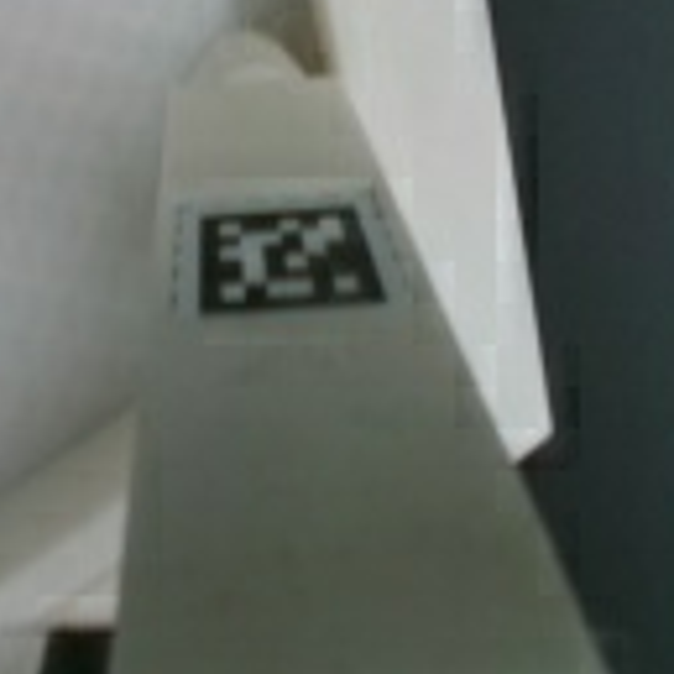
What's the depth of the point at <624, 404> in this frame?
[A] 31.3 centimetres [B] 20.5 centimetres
B

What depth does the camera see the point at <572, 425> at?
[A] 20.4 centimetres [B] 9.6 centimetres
A

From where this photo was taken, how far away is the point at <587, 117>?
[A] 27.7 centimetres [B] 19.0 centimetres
B

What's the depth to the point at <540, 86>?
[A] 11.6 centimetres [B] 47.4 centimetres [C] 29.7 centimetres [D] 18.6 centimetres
D

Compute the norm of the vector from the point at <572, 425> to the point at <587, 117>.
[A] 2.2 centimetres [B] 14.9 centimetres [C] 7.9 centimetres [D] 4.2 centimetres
D

